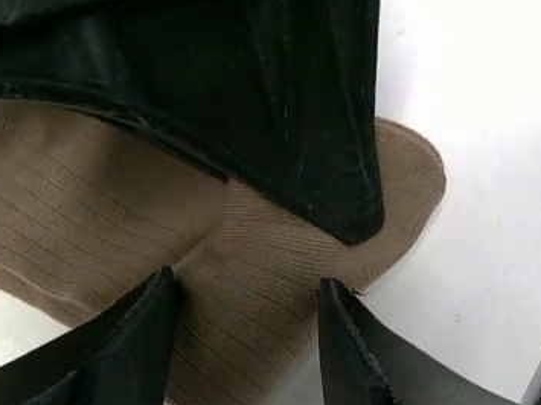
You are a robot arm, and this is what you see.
Of point (307, 306) and point (413, 309), the one with the larger depth is point (413, 309).
Of point (418, 323) and point (462, 395), the one with the larger depth is point (418, 323).
Of point (268, 69) and point (12, 347), the one with the larger depth is point (12, 347).
In the real scene, point (462, 395) and the tan sock @ (43, 207) are separated by 13.5 centimeters, point to point.
The distance from the camera to the tan sock @ (43, 207) is 17.3 centimeters.
Point (259, 344) sits 15.6 centimeters from the camera.
Measured in 3D, the distance from point (413, 309) to point (418, 323) is 0.4 centimeters.
